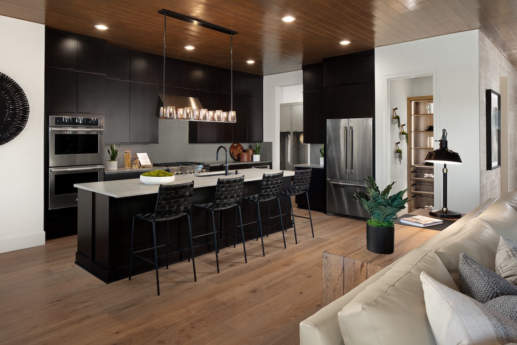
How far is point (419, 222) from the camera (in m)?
2.900
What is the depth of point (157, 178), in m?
3.918
